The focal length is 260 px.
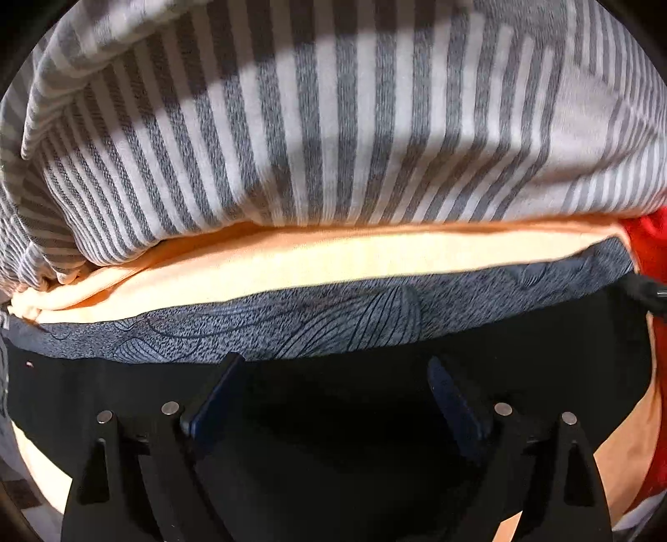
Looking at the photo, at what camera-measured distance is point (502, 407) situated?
0.07 metres

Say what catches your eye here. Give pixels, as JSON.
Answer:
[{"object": "black pants", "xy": [334, 417]}, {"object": "blue-grey patterned waistband", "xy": [317, 317]}, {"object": "grey-and-white striped blanket", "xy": [334, 125]}, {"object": "peach sheet", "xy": [250, 267]}]

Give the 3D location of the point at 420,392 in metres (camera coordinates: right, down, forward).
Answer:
(0.042, 0.053, 0.112)

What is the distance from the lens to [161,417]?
0.201 feet

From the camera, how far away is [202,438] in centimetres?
6.4

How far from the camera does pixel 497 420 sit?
0.199ft

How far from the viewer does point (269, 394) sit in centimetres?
11.7

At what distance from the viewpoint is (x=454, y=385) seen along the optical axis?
0.08m

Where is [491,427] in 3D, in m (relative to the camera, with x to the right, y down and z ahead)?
(0.048, 0.045, 0.059)

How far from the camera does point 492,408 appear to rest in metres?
0.07

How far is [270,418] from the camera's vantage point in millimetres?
112
